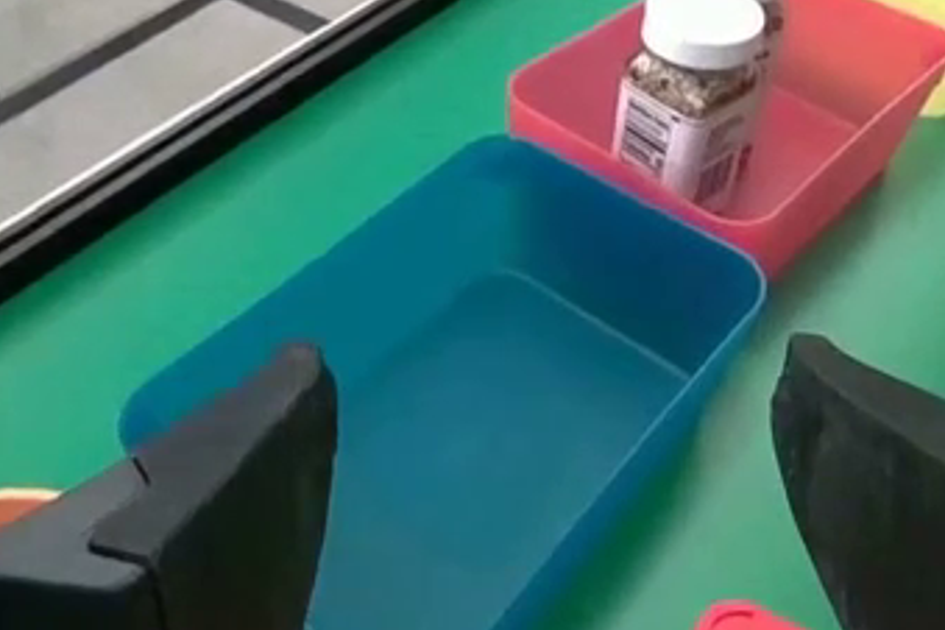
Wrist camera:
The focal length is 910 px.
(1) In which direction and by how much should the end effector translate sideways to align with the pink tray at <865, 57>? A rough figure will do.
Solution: Estimate: 202 mm right.
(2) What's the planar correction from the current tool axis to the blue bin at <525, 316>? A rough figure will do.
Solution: You'd move 14 mm right and 117 mm down.
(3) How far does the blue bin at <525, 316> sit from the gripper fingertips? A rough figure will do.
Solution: The gap is 292 mm.
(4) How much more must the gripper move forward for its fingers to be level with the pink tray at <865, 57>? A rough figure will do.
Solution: About 393 mm, forward only.
